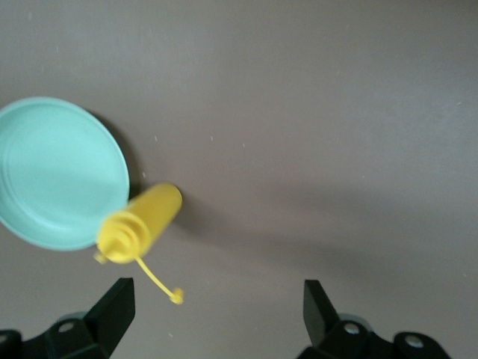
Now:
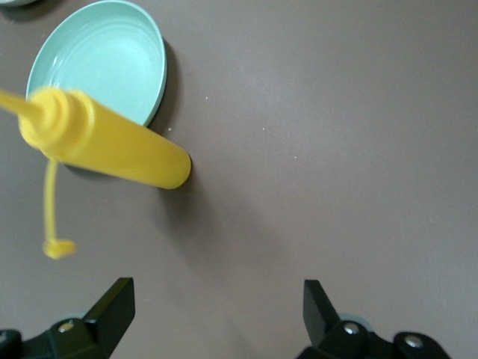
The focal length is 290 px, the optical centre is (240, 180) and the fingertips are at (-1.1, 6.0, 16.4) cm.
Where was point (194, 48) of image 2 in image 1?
[117, 105]
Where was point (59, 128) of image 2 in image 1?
[136, 243]
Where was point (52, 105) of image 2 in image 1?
[123, 235]
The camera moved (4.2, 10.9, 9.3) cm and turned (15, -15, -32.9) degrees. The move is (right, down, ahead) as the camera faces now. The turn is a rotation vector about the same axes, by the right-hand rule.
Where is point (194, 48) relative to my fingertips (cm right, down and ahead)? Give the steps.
Match in image 1: (117, 105)
Lens distortion: small
Corrected for the turn = (117, 105) rotated by (-15, 15, 32.9) degrees = (233, 152)
Parallax in y = 152 - 48 = 104 px
Pixels from centre = 152 - 180 = -28 px
Depth = (focal length × move down - pixels from centre × move ahead) / parallax = (290 × 10.9 - (-28) × 9.3) / 104 = (3161 - (-260.4)) / 104 = 3421.4 / 104 = 32.9 cm
Right of the camera = (x - centre x) × depth / focal length = (194 - 240) × 32.9 / 290 = -5.2 cm
Down from the camera = (y - centre y) × depth / focal length = (48 - 180) × 32.9 / 290 = -15.0 cm
From the fingertips = (right, down, depth) - fingertips = (-5.2, -15.0, 32.9) - (-1.1, 6.0, 16.4) = (-4.1, -21.0, 16.5) cm
If I closed now, would that point be between the fingertips? no
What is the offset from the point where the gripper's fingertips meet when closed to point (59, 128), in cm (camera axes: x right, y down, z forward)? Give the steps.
Match in image 1: (136, 243)
Lens distortion: small
Corrected for the turn = (136, 243) rotated by (-15, 15, 32.9) degrees = (170, 269)
Parallax in y = 269 - 128 = 141 px
Pixels from centre = 269 - 180 = 89 px
Depth = (focal length × move down - pixels from centre × move ahead) / parallax = (290 × 10.9 - 89 × 9.3) / 141 = (3161 - 827.7) / 141 = 2333.3 / 141 = 16.5 cm
Right of the camera = (x - centre x) × depth / focal length = (59 - 240) × 16.5 / 290 = -10.3 cm
Down from the camera = (y - centre y) × depth / focal length = (128 - 180) × 16.5 / 290 = -3.0 cm
From the fingertips = (right, down, depth) - fingertips = (-10.3, -3.0, 16.5) - (-1.1, 6.0, 16.4) = (-9.2, -9.0, 0.1) cm
If I closed now, would that point be between the fingertips? no
